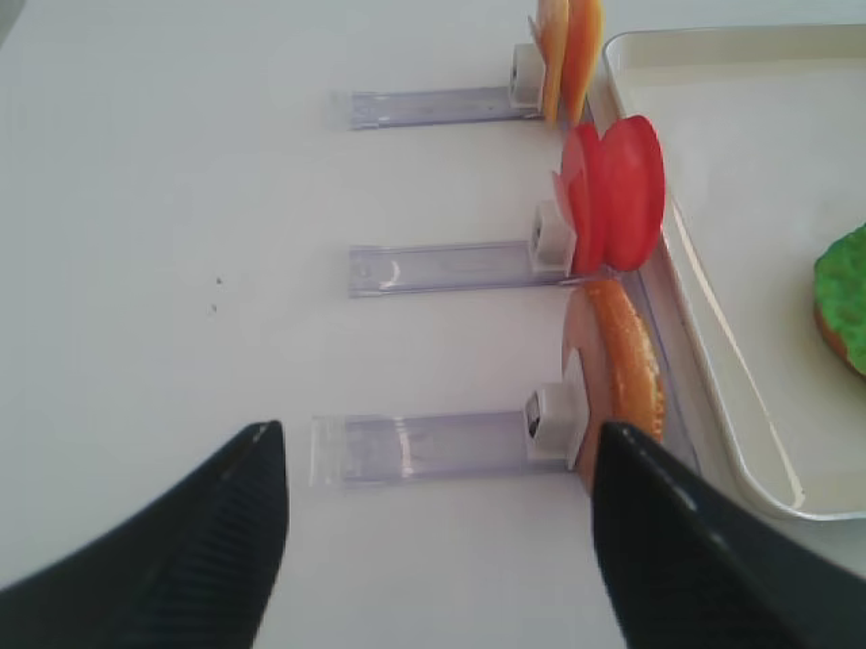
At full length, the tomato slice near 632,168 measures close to 3.1 inches.
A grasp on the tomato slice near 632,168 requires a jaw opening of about 1.1 inches.
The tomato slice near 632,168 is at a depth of 13.0 inches.
